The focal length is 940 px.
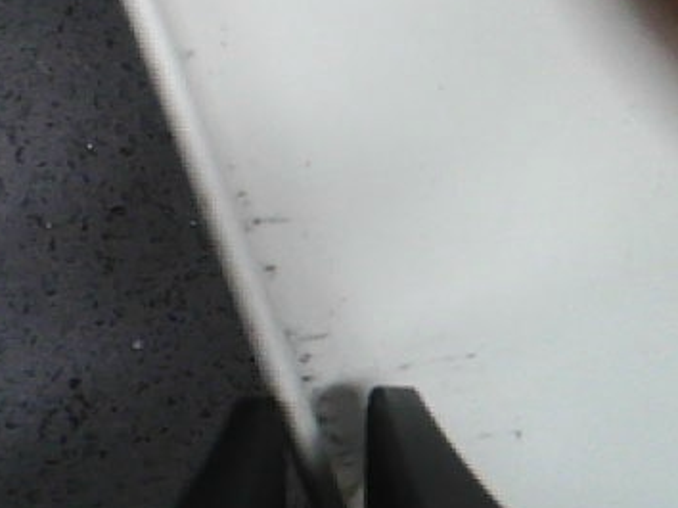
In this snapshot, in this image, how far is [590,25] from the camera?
0.506 feet

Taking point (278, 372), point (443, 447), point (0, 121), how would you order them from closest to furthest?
point (443, 447)
point (278, 372)
point (0, 121)

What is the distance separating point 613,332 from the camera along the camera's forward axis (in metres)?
0.150

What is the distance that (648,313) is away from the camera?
0.152 metres

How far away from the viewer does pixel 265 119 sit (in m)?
0.135

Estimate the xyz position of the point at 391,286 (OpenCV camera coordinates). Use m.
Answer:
(0.008, 0.005, 0.139)

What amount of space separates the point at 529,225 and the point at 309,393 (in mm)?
44

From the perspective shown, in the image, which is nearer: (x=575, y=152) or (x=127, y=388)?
(x=575, y=152)

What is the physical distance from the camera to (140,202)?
22.8 centimetres

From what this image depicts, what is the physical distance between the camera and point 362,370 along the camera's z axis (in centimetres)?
13.7

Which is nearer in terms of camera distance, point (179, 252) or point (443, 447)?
point (443, 447)

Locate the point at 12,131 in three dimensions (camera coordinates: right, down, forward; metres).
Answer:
(-0.075, -0.028, 0.215)

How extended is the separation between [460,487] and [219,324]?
6.01 inches

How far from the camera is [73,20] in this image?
22.5cm

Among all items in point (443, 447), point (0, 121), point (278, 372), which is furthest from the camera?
point (0, 121)

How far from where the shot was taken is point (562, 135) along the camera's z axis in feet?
0.496

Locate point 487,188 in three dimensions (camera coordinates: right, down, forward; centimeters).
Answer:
(2.3, -1.0, 14.6)

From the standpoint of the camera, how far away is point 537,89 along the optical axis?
0.150 metres

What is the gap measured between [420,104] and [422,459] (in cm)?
6.4

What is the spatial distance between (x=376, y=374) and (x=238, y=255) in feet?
0.087

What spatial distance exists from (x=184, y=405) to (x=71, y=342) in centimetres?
3.1

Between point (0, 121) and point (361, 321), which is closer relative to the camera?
point (361, 321)

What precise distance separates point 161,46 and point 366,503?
2.70 inches
